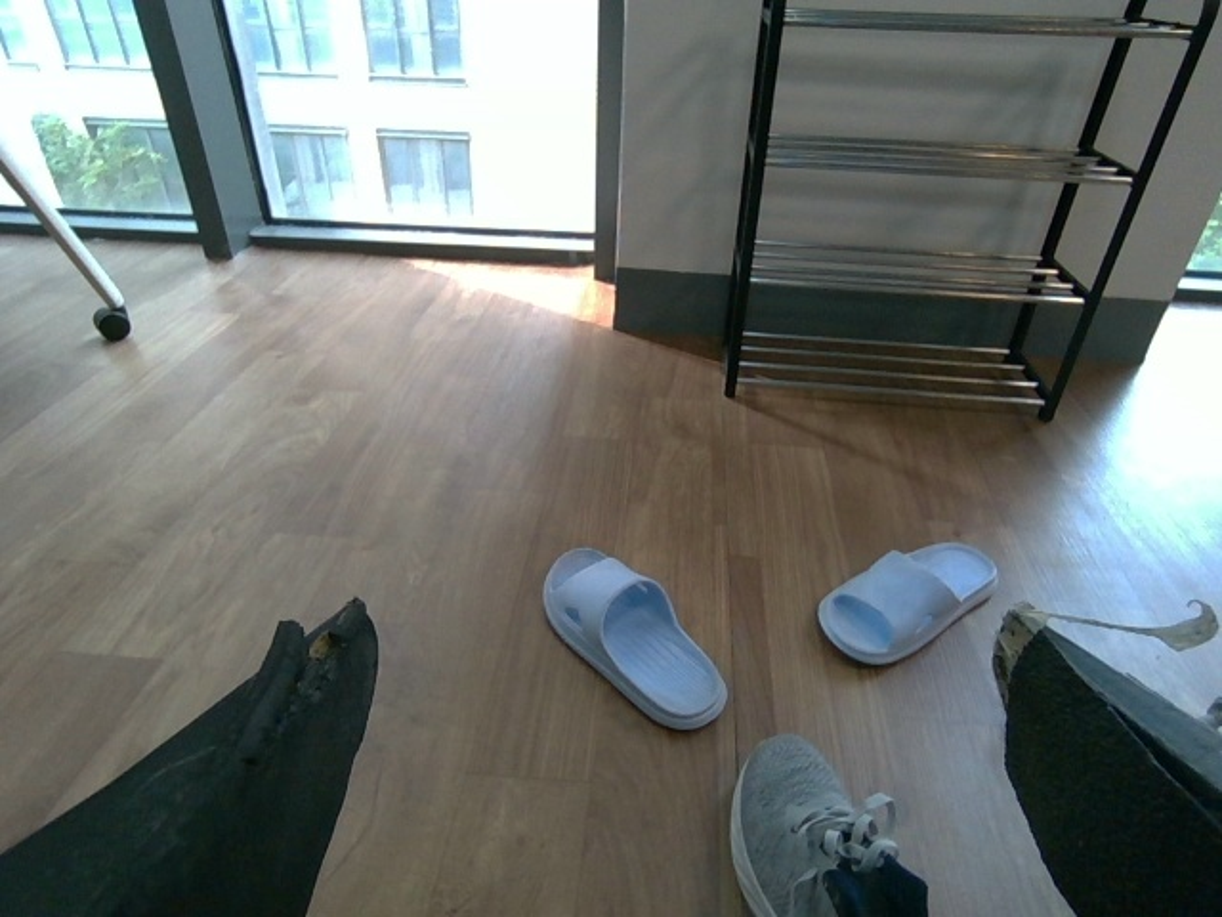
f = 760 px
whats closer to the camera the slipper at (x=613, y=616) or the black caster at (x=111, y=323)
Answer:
The slipper.
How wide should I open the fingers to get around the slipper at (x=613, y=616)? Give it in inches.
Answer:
3.8 inches.
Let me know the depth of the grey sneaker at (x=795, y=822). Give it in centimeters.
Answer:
52.8 centimeters.
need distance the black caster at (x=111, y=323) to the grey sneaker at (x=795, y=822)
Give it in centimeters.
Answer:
137.1 centimeters.
